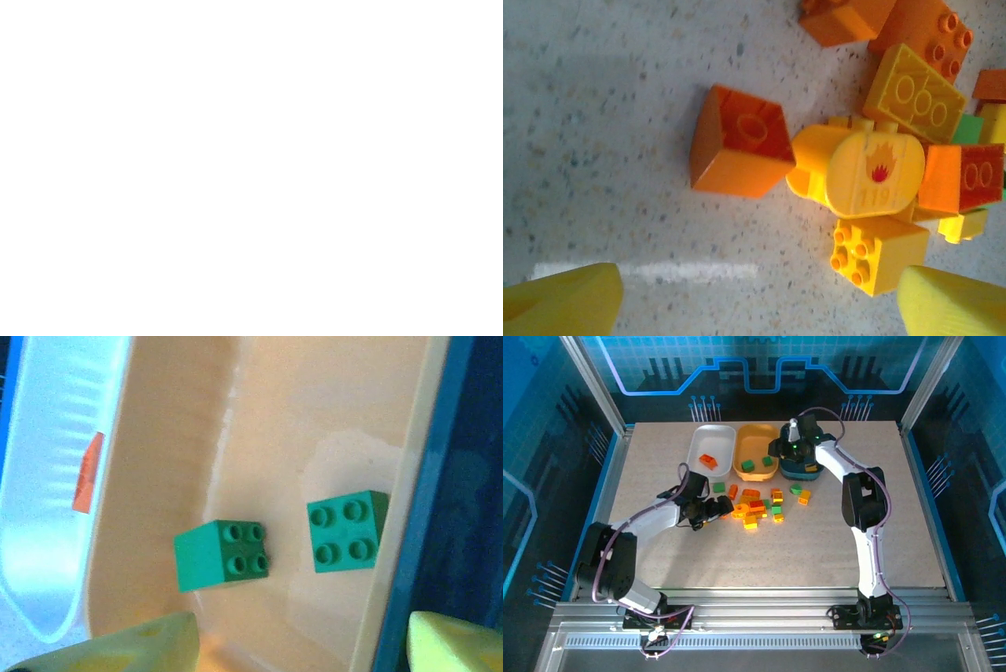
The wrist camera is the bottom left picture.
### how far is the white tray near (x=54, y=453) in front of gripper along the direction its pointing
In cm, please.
22.5cm from the fingertips.

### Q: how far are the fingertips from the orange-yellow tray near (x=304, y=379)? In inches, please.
5.6in from the fingertips.

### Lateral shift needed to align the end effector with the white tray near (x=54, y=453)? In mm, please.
Something like 212mm left.

